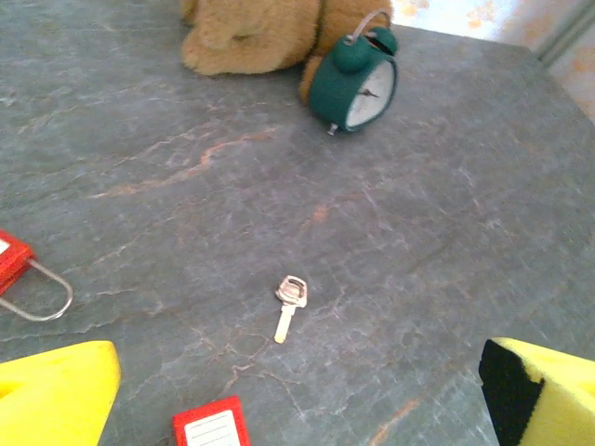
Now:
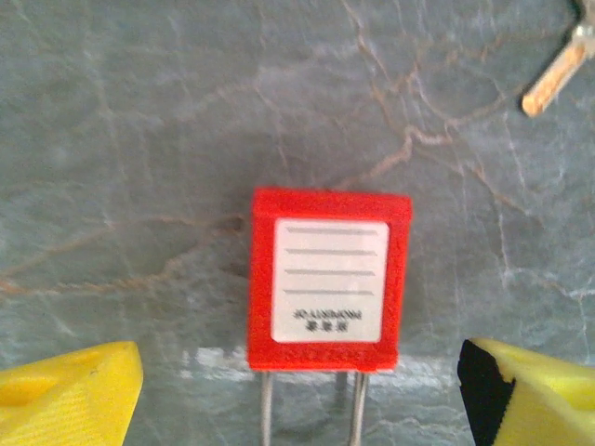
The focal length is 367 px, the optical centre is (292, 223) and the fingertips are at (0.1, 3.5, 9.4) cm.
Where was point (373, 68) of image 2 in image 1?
[210, 348]
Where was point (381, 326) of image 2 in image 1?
out of view
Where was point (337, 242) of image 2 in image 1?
[212, 425]
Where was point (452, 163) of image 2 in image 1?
[257, 374]
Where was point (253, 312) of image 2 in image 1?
out of view
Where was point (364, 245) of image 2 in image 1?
[223, 422]
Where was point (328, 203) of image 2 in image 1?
[204, 410]
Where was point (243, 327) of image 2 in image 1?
out of view
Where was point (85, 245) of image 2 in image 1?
out of view
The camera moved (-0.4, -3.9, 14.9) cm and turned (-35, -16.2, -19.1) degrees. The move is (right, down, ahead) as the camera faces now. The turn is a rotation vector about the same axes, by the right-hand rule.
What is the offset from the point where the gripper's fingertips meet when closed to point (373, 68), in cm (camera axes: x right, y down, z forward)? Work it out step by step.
Same point in image 1: (210, 348)
Lens distortion: small
Corrected for the turn = (210, 348) rotated by (35, 16.2, 19.1) degrees = (319, 103)
Parallax in x = 319 - 373 = -54 px
Pixels from centre = 319 - 292 = 27 px
Depth = (focal length * move right - pixels from centre * move ahead) / parallax = (367 * (-0.4) - 27 * 14.9) / (-54) = (-146.8 - 402.3) / (-54) = -549.1 / (-54) = 10.2 cm
Right of the camera = (x - centre x) * depth / focal length = (373 - 292) * 10.2 / 367 = 2.3 cm
Down from the camera = (y - centre y) * depth / focal length = (68 - 223) * 10.2 / 367 = -4.3 cm
Offset = (right, down, depth) - fingertips = (2.3, -4.3, 10.2) - (0.1, 3.5, 9.4) = (2.2, -7.8, 0.8) cm
Between the fingers? no
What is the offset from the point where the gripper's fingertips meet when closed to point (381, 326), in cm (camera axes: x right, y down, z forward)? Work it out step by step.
Same point in image 1: out of view, so can't triangulate
Depth: about 9.1 cm
Right of the camera = (x - centre x) * depth / focal length = (381 - 292) * 9.1 / 367 = 2.2 cm
Down from the camera = (y - centre y) * depth / focal length = (326 - 223) * 9.1 / 367 = 2.6 cm
Offset = (right, down, depth) - fingertips = (2.2, 2.6, 9.1) - (0.1, 3.5, 9.4) = (2.1, -0.9, -0.3) cm
Between the fingers? maybe
